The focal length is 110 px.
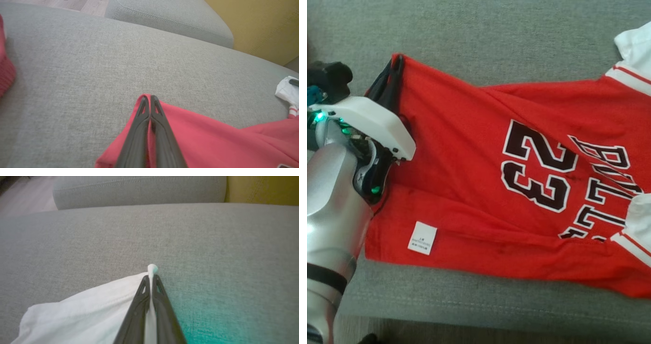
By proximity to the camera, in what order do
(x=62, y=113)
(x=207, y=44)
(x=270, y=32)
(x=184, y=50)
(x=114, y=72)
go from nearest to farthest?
(x=62, y=113) < (x=114, y=72) < (x=184, y=50) < (x=207, y=44) < (x=270, y=32)

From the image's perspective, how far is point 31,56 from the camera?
0.114 m

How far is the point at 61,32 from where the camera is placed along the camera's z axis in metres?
0.149

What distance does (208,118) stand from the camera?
114 mm

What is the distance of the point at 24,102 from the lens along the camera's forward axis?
0.088m

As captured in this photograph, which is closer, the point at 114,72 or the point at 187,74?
the point at 114,72

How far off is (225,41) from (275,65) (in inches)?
8.37

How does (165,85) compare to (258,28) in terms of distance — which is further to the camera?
(258,28)

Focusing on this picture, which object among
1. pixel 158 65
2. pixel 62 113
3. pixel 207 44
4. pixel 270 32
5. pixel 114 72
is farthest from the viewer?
pixel 270 32

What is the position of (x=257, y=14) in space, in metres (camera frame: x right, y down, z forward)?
(0.464, -0.324, 0.461)

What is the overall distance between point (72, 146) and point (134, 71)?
3.72 inches

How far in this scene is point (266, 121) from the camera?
0.148 meters

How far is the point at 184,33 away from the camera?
0.424 metres

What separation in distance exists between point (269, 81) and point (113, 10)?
47.1 centimetres

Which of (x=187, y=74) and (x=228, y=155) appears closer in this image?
(x=228, y=155)

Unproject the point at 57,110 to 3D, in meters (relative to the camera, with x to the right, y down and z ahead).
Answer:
(-0.077, 0.017, 0.092)

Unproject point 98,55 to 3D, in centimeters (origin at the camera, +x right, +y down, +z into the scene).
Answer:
(-6.4, -4.1, 13.9)

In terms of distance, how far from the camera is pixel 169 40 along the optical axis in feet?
0.707

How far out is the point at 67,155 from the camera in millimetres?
77

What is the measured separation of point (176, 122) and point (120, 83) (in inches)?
2.73

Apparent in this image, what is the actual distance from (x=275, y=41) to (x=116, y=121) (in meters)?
0.683

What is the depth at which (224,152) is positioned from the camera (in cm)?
10.0

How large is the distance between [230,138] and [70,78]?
0.169 m
